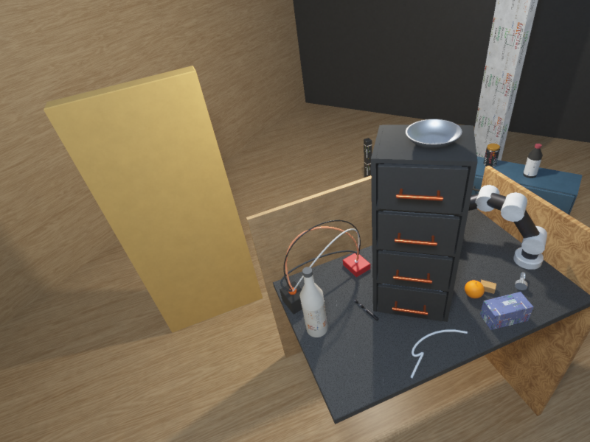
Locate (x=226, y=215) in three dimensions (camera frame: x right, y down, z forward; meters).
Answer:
(-0.389, -0.031, 2.175)

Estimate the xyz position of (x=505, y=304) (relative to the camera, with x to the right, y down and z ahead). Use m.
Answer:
(0.688, 0.273, 1.261)

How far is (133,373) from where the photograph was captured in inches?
92.82

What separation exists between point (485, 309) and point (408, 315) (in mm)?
250

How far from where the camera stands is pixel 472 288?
4.443ft

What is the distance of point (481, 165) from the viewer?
7.571ft

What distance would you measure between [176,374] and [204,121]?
59.03 inches

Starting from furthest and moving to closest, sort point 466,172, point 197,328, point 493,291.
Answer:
1. point 197,328
2. point 493,291
3. point 466,172

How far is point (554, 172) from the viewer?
7.098ft

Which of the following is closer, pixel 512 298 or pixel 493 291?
pixel 512 298

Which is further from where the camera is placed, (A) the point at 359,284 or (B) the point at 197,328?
(B) the point at 197,328

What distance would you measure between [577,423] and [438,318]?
117.3 cm

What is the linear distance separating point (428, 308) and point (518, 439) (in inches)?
42.41

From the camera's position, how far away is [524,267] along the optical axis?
1451mm

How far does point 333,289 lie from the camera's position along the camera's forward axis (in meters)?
1.506

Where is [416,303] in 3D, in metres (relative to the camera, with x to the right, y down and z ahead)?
(0.406, 0.275, 1.292)

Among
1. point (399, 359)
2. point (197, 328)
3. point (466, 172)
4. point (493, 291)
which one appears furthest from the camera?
point (197, 328)

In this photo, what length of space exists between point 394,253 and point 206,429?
1.528 m

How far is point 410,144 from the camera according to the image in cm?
103.0

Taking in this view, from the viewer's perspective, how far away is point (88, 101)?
5.288ft

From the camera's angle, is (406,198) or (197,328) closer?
(406,198)

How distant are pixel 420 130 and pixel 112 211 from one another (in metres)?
1.537

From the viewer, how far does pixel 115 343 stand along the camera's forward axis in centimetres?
255.1
